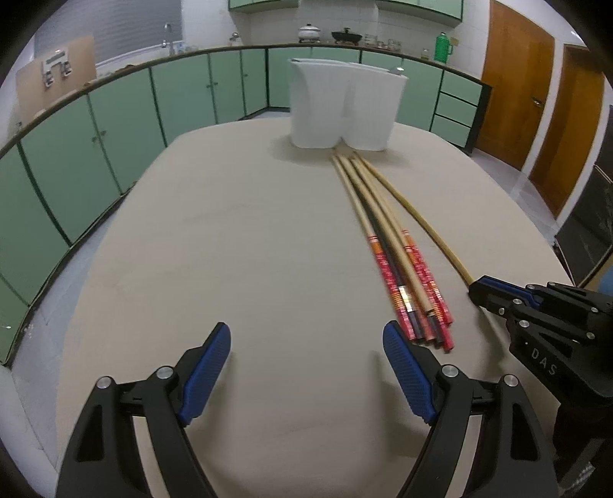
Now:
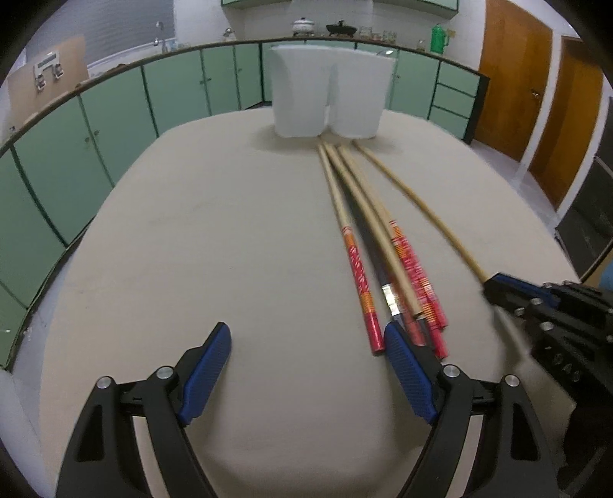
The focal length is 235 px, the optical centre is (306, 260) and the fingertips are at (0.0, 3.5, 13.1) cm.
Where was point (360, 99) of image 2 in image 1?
[373, 114]
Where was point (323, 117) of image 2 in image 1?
[338, 130]
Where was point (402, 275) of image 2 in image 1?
[415, 278]
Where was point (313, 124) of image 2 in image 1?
[329, 136]
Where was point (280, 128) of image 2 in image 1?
[297, 139]
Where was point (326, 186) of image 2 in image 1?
[344, 196]
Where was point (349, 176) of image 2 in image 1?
[365, 188]
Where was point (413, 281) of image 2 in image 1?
[423, 283]
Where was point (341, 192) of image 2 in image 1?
[359, 202]
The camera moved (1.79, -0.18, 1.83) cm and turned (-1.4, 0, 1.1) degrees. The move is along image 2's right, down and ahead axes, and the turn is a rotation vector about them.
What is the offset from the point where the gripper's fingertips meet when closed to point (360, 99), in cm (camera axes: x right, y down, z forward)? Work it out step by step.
Match in image 1: (373, 114)
Lens distortion: too large to triangulate
Depth by eye: about 23.3 cm
Right of the camera: about 6.6 cm
Down from the camera: about -19.8 cm
Offset = (right, down, depth) - fingertips = (6.6, -19.8, 23.3) - (0.0, 3.5, 13.1) = (6.6, -23.3, 10.2) cm
If I closed now, would that point be between the fingertips? no
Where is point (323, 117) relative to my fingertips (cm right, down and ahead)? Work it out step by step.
Match in image 1: (338, 130)
Lens distortion: too large to triangulate
Depth by eye: about 25.7 cm
Right of the camera: about 2.1 cm
Down from the camera: about -18.2 cm
Offset = (right, down, depth) - fingertips = (2.1, -18.2, 25.7) - (0.0, 3.5, 13.1) = (2.1, -21.7, 12.6) cm
If I closed now, would that point be between the fingertips? no
